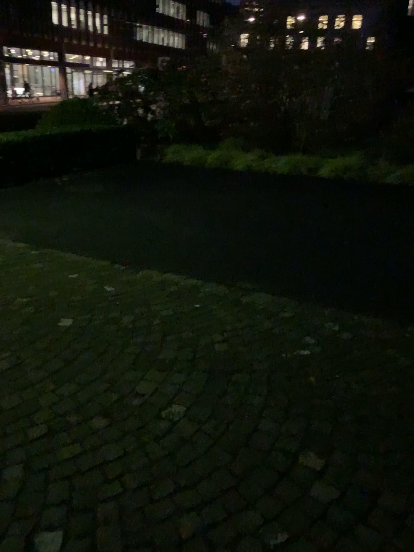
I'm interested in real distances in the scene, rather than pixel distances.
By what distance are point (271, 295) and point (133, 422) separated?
1674 millimetres

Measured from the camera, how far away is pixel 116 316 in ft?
9.74

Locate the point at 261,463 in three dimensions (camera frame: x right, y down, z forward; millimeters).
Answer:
(217, 766, 1820)

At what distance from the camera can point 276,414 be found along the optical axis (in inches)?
83.0

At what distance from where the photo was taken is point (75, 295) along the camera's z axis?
3.26m

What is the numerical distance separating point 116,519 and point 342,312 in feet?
6.93

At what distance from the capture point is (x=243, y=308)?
10.4 ft

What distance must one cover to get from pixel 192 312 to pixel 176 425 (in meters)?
1.13

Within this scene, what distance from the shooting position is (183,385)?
229 centimetres

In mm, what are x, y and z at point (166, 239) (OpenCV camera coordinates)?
(-402, -307, 4613)

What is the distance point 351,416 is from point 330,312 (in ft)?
3.73

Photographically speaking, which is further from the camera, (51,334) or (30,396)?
(51,334)

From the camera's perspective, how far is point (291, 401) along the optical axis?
2205mm

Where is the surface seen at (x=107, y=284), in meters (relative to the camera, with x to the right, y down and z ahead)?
(-0.74, 0.11, 3.46)

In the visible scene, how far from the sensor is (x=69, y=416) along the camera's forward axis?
2059 millimetres

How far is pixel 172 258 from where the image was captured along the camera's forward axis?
13.4 ft

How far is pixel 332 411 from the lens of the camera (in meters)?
2.14

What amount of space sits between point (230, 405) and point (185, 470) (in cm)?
44

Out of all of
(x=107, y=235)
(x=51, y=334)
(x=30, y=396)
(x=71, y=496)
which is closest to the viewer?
(x=71, y=496)

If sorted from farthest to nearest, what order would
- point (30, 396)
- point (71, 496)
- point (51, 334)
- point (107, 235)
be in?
point (107, 235) → point (51, 334) → point (30, 396) → point (71, 496)

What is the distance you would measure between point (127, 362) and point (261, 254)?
6.96 ft

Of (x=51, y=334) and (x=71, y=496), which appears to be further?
(x=51, y=334)
